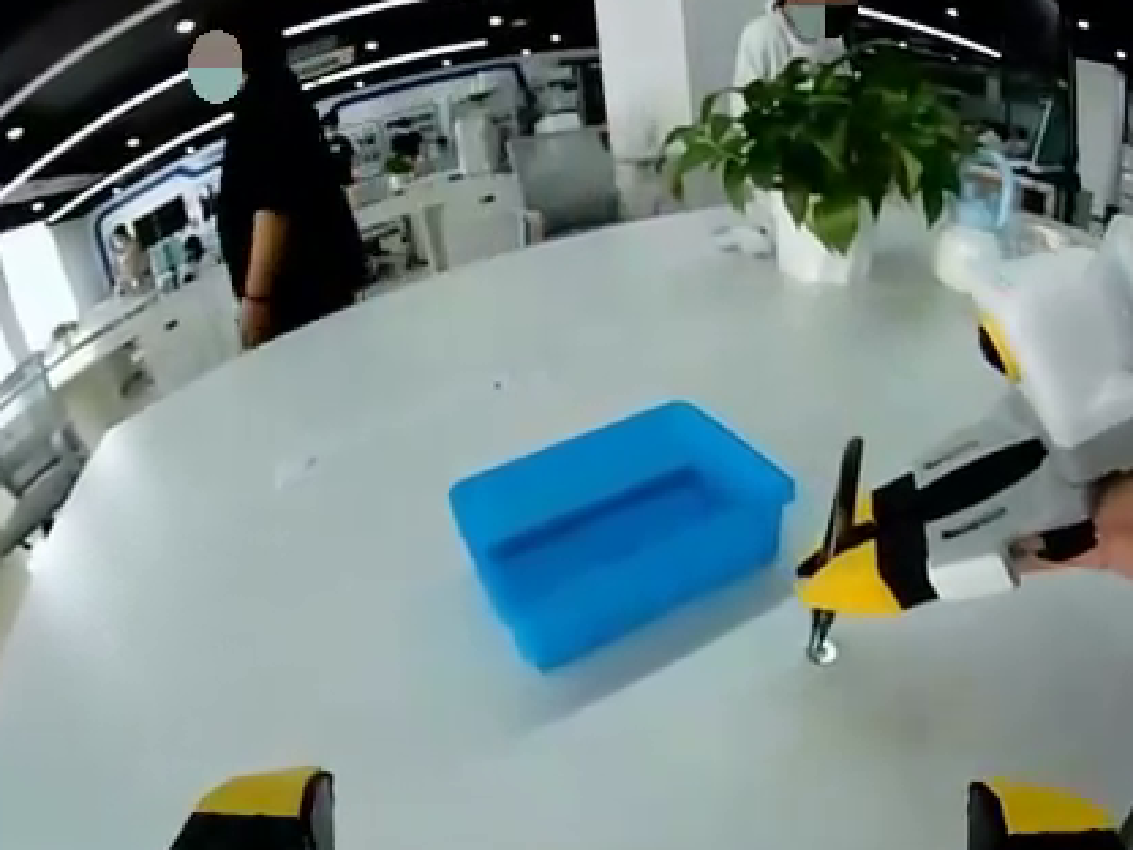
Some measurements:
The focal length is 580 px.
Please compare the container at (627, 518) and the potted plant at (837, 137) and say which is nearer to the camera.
container
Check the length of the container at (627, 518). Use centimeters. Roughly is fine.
18
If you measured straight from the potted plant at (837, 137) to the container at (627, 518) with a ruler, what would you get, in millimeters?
466
